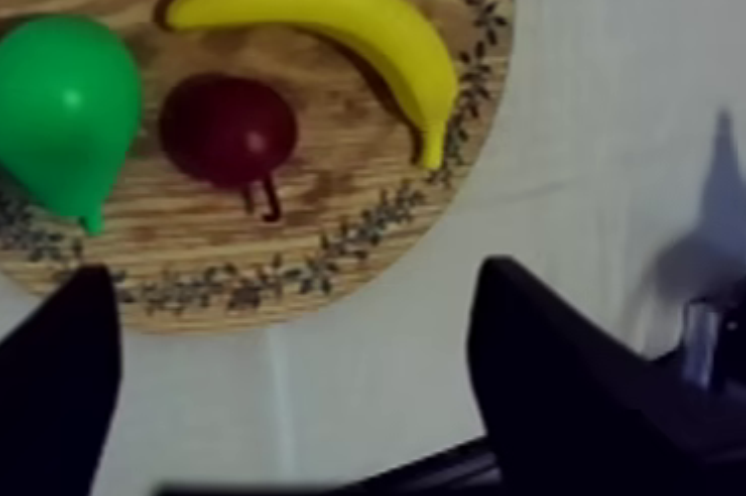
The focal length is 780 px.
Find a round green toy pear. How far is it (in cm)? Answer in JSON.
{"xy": [57, 91], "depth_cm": 29.7}
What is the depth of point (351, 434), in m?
0.422
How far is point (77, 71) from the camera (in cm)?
29.9
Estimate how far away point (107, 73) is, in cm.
30.4
